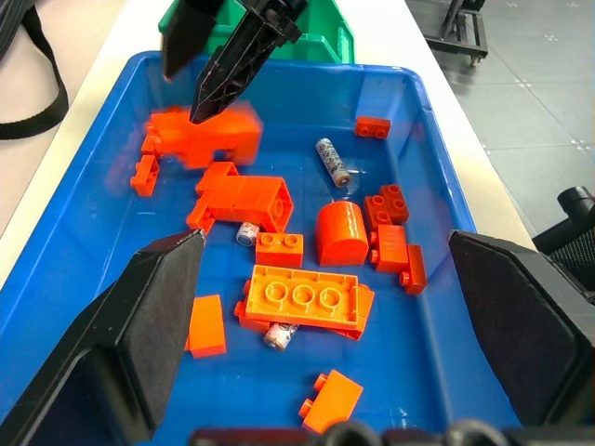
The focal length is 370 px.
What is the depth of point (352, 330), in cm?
20.9
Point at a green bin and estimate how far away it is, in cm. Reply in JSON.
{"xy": [325, 41], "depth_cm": 29.3}
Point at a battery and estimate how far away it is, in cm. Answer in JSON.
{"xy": [325, 148], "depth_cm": 29.5}
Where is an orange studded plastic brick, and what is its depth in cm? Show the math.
Pixel: (284, 295)
Edges: (299, 323), (304, 271)
Apparent size = √((304 - 299)² + (323 - 271)²) = 52 px
Physical size ≈ 3.0 cm
Distance = focal length × physical size / apparent size = 370 × 3.0 / 52 = 21.3 cm
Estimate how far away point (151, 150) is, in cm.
27.3
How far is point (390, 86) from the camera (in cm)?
30.6
